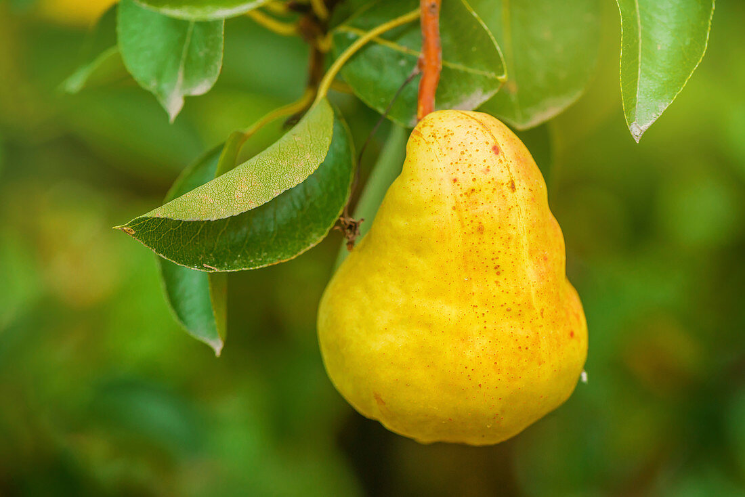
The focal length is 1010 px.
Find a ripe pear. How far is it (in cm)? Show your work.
Position in the image: (456, 294)
Opposite edges: (441, 439), (477, 112)
Size in the image = sqrt((477 - 441)^2 + (439 - 112)^2) = 329 px
Physical size: about 9.0 cm
Distance = focal length * physical size / size in the image = 1010 * 9.0 / 329 = 27.6 cm
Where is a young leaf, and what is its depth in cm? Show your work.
Position in the image: (247, 205)
Opposite edges: (160, 254), (350, 154)
Size in the image = sqrt((350 - 160)^2 + (254 - 154)^2) = 215 px
Physical size: about 6.0 cm
Distance = focal length * physical size / size in the image = 1010 * 6.0 / 215 = 28.2 cm
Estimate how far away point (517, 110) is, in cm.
33.2
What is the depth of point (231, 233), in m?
0.283
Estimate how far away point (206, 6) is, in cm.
29.0
